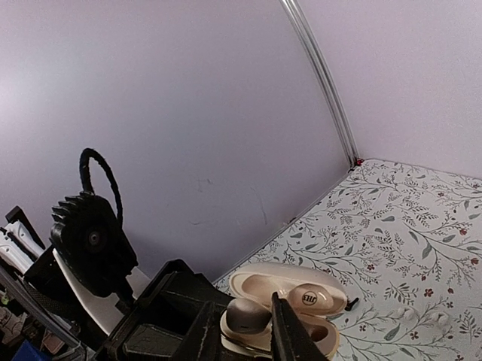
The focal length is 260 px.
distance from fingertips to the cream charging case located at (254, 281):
1.6 centimeters
